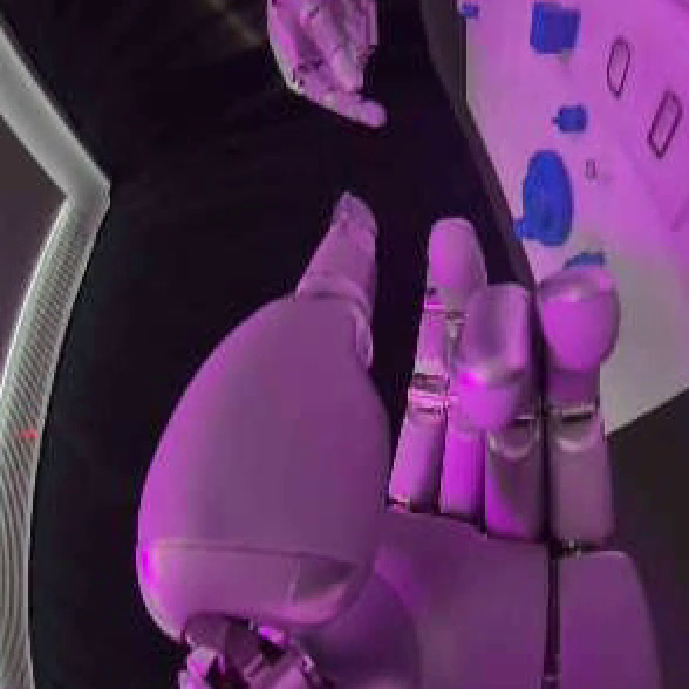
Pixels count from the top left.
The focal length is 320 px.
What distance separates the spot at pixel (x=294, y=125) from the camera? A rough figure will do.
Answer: Depth: 933 mm.
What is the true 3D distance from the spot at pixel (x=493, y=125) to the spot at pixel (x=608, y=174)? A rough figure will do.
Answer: Looks like 191 mm.
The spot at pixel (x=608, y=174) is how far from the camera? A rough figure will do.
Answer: Close to 123 mm.
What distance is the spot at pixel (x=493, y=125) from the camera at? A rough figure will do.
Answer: About 277 mm from the camera.
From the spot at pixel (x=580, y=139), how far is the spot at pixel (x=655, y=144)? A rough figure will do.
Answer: ~70 mm
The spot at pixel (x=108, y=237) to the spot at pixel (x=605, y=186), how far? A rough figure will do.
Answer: They're about 1500 mm apart.
